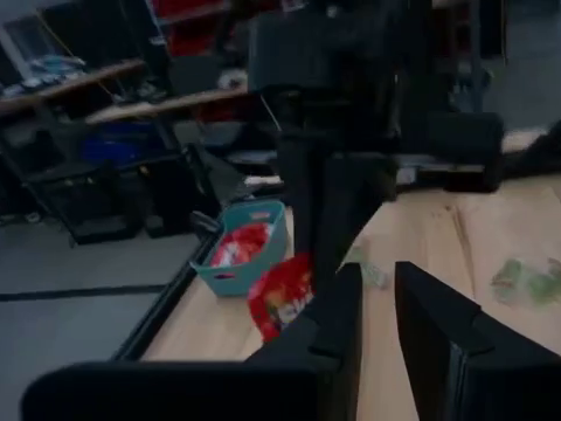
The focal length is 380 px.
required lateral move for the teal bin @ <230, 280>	Left.
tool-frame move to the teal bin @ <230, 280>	Left: 15 cm, then down: 19 cm, then forward: 33 cm.
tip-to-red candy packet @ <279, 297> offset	Left: 4 cm, then down: 5 cm, then forward: 7 cm.
